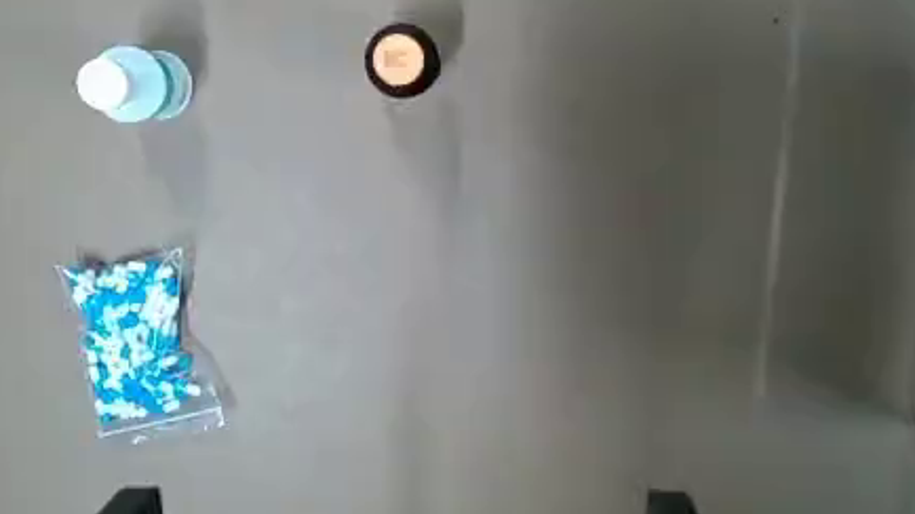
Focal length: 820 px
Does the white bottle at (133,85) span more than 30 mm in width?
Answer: yep
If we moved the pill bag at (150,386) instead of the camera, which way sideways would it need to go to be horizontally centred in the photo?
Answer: right
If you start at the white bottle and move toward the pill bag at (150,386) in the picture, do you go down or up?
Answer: down
